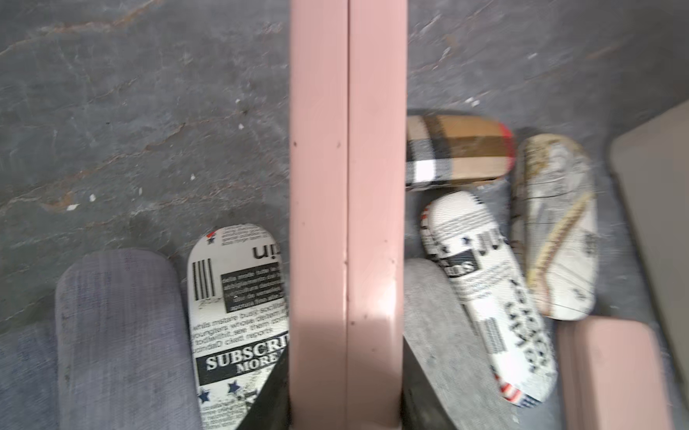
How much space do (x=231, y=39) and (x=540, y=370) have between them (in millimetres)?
374

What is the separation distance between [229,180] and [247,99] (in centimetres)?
7.5

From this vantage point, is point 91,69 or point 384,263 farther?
point 91,69

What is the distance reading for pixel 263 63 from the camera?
9.88 inches

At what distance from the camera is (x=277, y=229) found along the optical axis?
0.22m

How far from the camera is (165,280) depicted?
18.6 cm

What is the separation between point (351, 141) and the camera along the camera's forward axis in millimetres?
66

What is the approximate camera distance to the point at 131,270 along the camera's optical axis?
172mm

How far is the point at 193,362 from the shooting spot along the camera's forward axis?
0.17 meters

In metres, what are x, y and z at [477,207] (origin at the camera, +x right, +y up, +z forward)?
(0.112, 0.006, 0.219)

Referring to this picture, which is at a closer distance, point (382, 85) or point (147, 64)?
point (382, 85)

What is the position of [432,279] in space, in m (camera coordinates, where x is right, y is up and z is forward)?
(0.067, -0.045, 0.198)

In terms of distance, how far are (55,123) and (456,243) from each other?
33.8 centimetres

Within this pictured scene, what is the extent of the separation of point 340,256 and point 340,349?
0.071 ft

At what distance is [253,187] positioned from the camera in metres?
0.23

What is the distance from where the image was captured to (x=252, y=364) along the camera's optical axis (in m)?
0.17

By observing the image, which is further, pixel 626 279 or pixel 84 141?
pixel 626 279

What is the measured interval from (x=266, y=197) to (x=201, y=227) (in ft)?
0.18

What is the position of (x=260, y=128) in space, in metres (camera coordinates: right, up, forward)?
(-0.076, 0.074, 0.238)

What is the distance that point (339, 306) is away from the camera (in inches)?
2.62

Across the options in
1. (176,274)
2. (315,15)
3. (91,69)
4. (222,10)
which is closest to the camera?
(315,15)

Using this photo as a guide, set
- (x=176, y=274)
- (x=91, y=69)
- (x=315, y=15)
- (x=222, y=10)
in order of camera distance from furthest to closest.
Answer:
1. (x=222, y=10)
2. (x=91, y=69)
3. (x=176, y=274)
4. (x=315, y=15)

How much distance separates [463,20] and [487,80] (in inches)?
2.99
